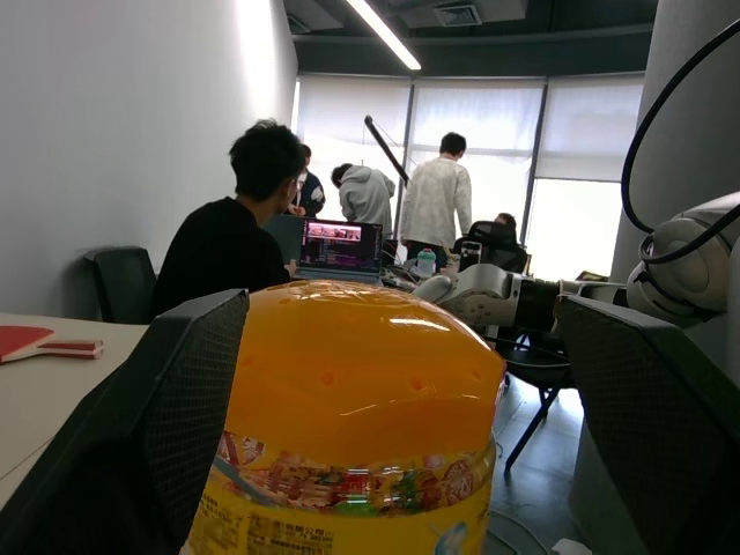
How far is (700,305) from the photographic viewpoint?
1.069 ft

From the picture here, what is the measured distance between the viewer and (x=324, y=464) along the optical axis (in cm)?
14.2

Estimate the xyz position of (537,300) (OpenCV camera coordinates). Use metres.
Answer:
(0.148, 0.018, 0.403)

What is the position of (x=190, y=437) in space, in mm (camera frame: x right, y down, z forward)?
(-28, 25, 71)

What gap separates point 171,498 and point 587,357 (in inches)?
3.09

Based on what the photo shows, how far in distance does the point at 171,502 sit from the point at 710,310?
383 millimetres

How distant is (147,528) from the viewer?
6.2cm

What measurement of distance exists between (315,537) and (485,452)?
0.217 feet

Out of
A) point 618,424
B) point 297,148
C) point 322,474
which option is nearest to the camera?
point 618,424

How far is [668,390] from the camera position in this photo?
66 millimetres

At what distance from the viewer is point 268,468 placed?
14.7 cm

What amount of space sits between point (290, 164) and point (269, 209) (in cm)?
12.2

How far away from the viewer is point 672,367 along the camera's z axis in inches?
2.59

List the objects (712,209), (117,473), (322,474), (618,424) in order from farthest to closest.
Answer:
(712,209) > (322,474) > (618,424) > (117,473)

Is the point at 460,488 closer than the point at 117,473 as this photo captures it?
No

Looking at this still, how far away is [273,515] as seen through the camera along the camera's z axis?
148mm

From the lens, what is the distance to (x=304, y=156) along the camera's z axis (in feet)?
3.67

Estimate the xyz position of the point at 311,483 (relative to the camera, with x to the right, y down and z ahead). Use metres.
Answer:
(-0.018, 0.065, 0.145)

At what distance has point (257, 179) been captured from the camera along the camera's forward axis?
3.506 feet

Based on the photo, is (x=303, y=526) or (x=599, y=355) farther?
(x=303, y=526)

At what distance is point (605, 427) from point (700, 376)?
0.02 metres

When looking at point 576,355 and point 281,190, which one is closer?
point 576,355

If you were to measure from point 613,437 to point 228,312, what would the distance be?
0.07 m
